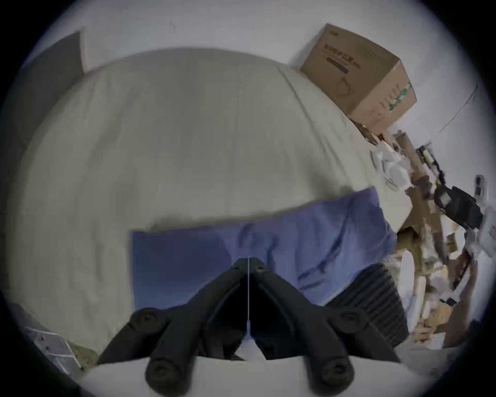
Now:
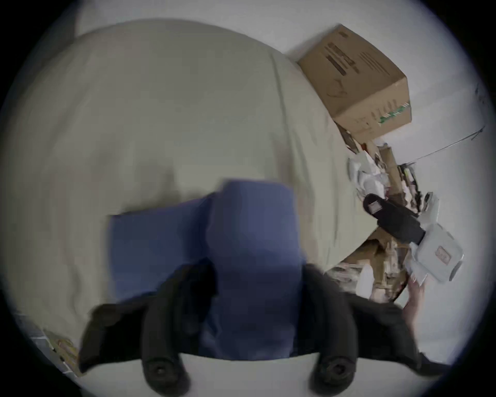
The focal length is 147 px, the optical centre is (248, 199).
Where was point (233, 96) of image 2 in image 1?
[255, 98]
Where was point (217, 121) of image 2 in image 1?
[246, 113]
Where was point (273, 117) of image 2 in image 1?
[293, 113]
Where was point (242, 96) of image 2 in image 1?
[263, 97]
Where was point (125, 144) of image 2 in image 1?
[166, 127]
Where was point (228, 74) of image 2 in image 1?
[246, 83]
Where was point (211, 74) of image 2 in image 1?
[232, 83]
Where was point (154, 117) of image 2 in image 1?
[190, 110]
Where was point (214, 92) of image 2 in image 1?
[238, 95]
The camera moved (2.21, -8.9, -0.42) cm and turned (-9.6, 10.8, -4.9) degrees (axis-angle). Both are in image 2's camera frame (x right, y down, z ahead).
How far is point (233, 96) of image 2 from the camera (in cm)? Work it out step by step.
Match in image 1: (255, 98)
Lens distortion: too large to triangulate
Depth: about 30.6 cm
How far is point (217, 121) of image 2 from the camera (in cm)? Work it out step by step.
Match in image 1: (246, 113)
Lens distortion: too large to triangulate
Depth: about 26.3 cm
